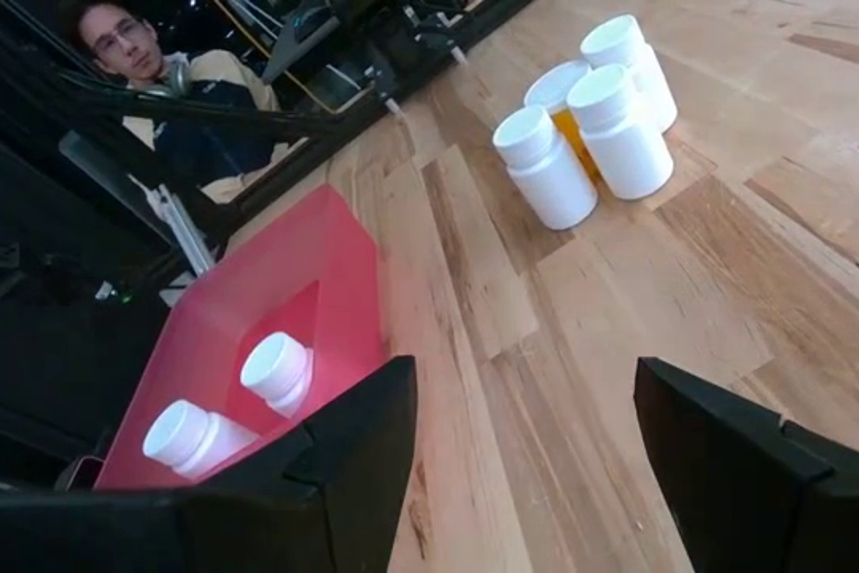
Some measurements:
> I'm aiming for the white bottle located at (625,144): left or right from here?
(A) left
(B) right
(B)
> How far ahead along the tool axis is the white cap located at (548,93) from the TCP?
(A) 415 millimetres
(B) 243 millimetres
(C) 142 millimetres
(B)
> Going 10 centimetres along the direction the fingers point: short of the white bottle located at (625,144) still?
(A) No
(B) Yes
(B)
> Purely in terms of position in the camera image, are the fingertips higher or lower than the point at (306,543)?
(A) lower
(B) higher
(B)
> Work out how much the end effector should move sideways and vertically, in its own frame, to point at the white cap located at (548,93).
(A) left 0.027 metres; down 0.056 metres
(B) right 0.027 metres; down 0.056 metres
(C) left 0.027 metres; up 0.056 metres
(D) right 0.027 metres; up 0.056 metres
(D)
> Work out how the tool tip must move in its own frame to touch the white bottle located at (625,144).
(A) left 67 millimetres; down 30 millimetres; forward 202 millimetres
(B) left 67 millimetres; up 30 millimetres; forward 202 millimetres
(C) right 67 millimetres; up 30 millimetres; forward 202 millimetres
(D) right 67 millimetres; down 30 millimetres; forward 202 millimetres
(C)
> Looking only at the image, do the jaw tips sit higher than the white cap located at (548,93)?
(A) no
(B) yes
(A)
